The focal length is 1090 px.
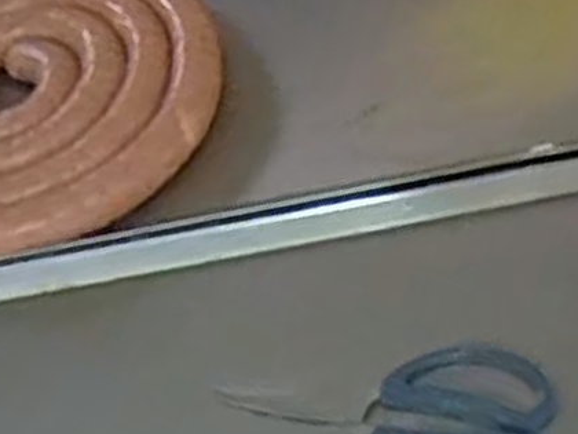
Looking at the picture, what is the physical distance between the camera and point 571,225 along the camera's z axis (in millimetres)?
675

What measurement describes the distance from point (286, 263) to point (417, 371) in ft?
0.36

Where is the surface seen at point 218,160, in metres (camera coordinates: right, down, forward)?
(-0.047, -0.039, 0.773)

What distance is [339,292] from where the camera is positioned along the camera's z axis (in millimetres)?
672

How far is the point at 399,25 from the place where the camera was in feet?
2.96

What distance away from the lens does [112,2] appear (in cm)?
83.2

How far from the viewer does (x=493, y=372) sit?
2.027 ft

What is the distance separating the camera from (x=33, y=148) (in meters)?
0.76

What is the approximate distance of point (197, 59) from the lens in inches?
30.27

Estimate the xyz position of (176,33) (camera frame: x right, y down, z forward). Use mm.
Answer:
(-77, -129, 795)

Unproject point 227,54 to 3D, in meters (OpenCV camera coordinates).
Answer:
(-0.042, -0.116, 0.796)

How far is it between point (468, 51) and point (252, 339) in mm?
319

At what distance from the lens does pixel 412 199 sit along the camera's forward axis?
2.254 feet

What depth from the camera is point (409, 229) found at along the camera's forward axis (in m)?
0.68

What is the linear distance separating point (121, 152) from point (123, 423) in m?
0.18
